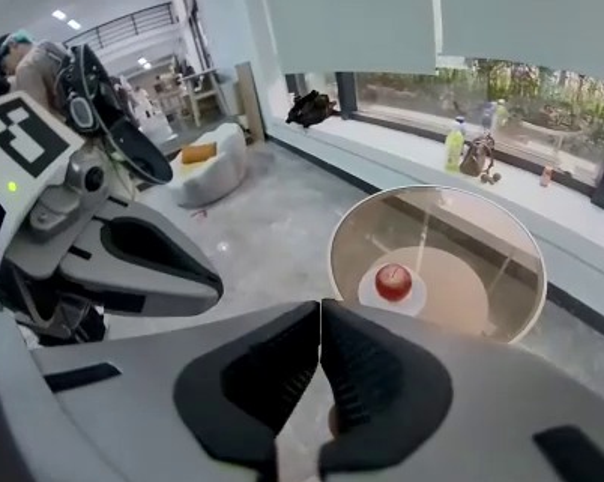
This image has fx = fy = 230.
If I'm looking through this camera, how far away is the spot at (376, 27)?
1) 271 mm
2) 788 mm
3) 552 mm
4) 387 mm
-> 2)
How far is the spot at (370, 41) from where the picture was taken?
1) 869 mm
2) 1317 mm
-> 1)
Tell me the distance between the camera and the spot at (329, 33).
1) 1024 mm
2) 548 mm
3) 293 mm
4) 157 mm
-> 1)
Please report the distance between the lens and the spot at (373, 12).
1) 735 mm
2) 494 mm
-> 1)
